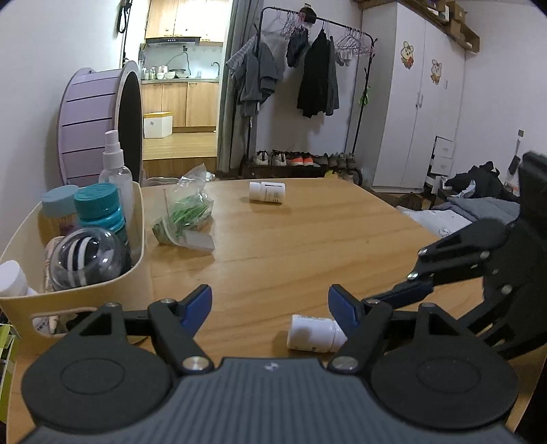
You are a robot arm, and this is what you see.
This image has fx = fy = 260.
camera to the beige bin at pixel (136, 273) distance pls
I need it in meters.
0.145

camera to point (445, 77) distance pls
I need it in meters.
1.766

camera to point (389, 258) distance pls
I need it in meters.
0.314

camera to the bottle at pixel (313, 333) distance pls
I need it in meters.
0.171

